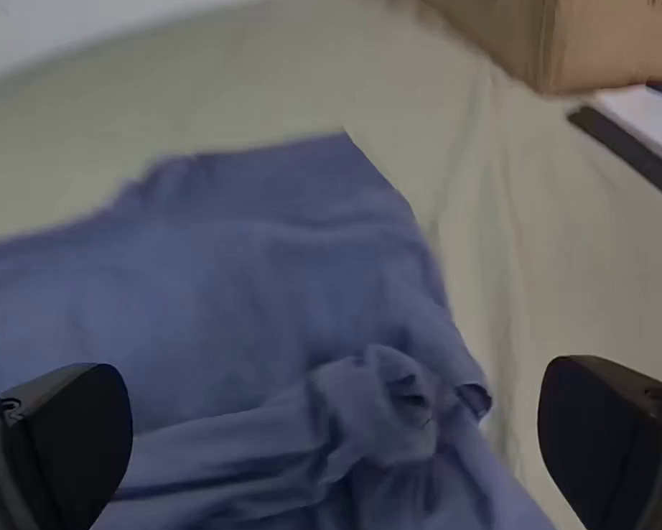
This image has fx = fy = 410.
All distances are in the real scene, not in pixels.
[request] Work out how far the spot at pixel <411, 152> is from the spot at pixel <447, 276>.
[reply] About 12.2 centimetres
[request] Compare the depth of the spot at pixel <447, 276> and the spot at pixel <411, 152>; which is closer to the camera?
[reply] The spot at pixel <447, 276>
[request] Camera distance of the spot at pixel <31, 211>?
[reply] About 31.7 centimetres
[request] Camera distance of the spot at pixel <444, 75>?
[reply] About 39.0 centimetres
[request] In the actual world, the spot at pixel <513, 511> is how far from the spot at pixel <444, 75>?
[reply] About 39.5 centimetres
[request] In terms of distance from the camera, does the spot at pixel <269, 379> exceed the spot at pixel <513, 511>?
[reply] Yes
